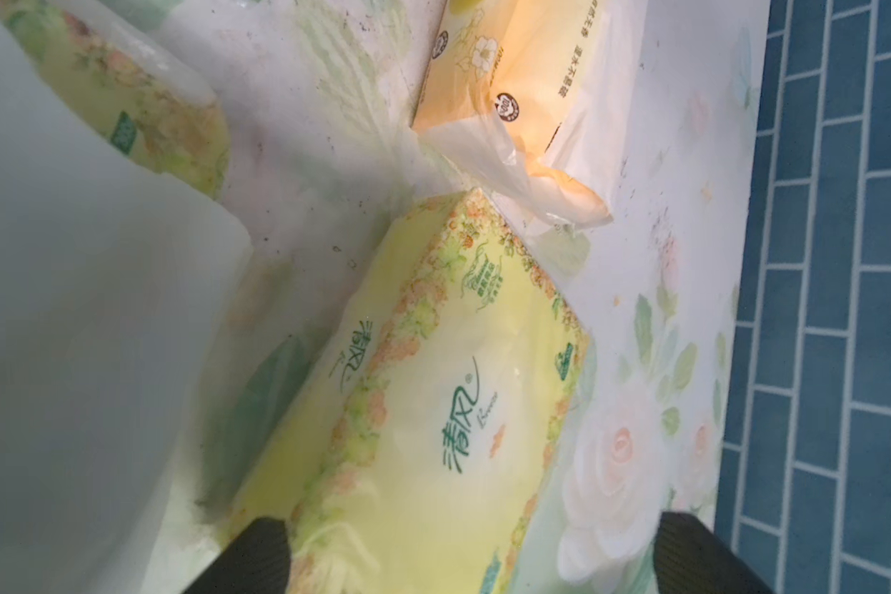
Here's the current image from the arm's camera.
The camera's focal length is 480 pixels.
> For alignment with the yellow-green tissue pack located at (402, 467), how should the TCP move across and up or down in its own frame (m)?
left by 0.019, down by 0.025
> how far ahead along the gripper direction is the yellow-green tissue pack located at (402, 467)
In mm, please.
34
